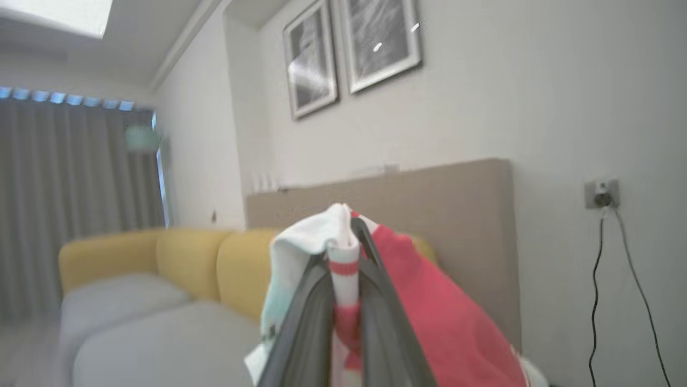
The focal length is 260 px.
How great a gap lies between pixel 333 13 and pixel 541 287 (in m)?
1.641

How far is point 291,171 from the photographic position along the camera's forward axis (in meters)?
1.807

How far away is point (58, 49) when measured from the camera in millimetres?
2088

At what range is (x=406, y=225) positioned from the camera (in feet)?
3.189

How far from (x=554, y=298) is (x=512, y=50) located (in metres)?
0.899

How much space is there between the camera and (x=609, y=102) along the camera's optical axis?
0.755m

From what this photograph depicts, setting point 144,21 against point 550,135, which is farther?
point 144,21

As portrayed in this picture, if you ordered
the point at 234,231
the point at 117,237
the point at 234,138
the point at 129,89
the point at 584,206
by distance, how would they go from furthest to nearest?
the point at 129,89
the point at 117,237
the point at 234,138
the point at 234,231
the point at 584,206

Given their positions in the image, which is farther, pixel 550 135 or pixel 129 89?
pixel 129 89

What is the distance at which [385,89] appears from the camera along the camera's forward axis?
1.268m

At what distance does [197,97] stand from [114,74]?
135.1 centimetres

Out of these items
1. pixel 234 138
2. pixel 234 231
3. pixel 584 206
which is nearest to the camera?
pixel 584 206

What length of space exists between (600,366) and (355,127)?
1.379 m

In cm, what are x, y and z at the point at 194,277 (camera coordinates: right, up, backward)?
(-91.7, -44.6, -159.9)

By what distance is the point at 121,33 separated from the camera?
2047mm

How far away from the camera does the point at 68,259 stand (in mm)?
1844

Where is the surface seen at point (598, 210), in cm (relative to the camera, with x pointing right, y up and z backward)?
(81.1, -2.0, -79.9)

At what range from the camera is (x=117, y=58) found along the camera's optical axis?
92.73 inches

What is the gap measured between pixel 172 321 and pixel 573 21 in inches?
70.64

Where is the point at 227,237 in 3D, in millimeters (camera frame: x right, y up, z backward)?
(-647, -185, -1458)

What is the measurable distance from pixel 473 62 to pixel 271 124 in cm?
136.9

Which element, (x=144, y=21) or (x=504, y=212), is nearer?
(x=504, y=212)

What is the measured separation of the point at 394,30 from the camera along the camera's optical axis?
1.177 meters
